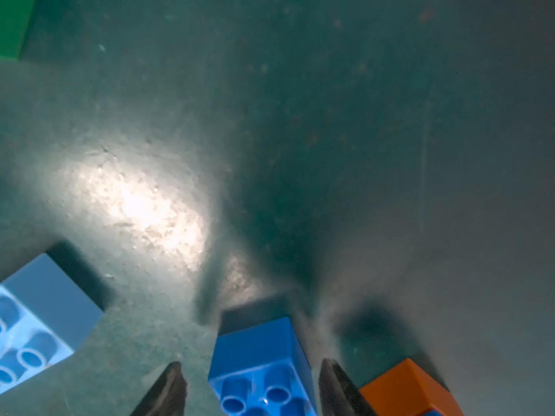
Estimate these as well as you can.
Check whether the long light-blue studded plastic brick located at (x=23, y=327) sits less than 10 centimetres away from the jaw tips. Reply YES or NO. YES
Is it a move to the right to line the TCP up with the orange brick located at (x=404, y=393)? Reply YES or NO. YES
